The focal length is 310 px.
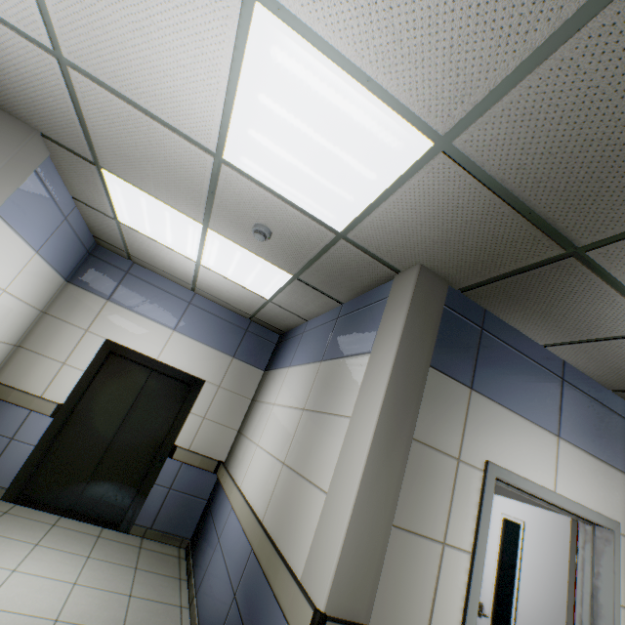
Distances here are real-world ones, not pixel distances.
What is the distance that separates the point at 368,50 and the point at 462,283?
1.65 m

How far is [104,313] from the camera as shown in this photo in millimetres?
4504

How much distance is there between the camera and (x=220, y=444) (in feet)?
15.5

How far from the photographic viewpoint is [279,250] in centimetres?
289

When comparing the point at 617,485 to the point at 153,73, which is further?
the point at 617,485

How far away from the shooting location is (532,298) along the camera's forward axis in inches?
87.0

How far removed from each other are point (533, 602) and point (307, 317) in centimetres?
352

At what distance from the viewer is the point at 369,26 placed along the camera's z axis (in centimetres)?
118

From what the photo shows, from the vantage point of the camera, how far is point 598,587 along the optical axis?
2457mm

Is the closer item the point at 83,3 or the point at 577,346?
the point at 83,3

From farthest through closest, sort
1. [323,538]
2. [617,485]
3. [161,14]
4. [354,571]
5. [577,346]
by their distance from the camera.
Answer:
1. [617,485]
2. [577,346]
3. [323,538]
4. [354,571]
5. [161,14]

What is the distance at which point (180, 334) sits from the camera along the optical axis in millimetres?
4840

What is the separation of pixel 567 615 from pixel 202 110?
4.52 meters

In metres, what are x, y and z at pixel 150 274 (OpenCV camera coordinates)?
(-2.51, -0.58, 4.86)

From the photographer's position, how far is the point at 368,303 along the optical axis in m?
2.84

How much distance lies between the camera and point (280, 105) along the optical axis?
5.24 ft

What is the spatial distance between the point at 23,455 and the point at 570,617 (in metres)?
5.81

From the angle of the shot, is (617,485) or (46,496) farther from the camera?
(46,496)

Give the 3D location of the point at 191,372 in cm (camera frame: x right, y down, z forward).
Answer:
(-185, 92, 479)

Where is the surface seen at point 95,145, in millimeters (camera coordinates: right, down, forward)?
(-1726, -1323, 2482)

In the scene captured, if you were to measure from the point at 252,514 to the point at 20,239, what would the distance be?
345 cm

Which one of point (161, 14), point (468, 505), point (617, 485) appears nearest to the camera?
point (161, 14)

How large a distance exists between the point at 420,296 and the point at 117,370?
14.3ft
